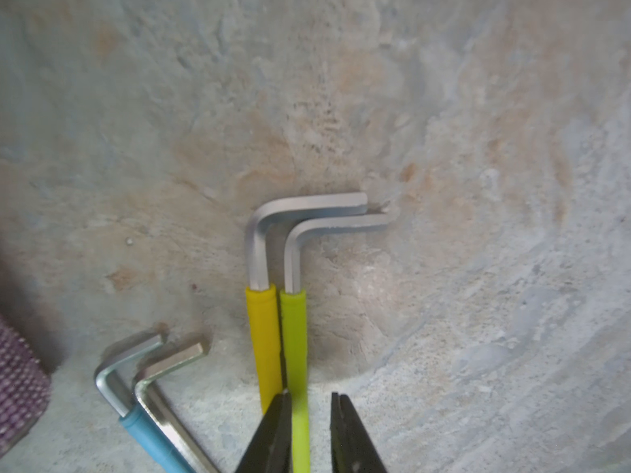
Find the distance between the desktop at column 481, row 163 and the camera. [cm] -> In this image, the depth of the desktop at column 481, row 163 is roughly 8 centimeters.
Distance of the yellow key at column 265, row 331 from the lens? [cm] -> The distance between the lens and the yellow key at column 265, row 331 is 8 centimeters.
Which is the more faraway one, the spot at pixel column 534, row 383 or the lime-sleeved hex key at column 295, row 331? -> Ranking the spot at pixel column 534, row 383 and the lime-sleeved hex key at column 295, row 331 by depth, the farther comes out as the spot at pixel column 534, row 383.
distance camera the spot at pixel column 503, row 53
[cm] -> From the viewpoint of this photo, the spot at pixel column 503, row 53 is 7 centimeters away.
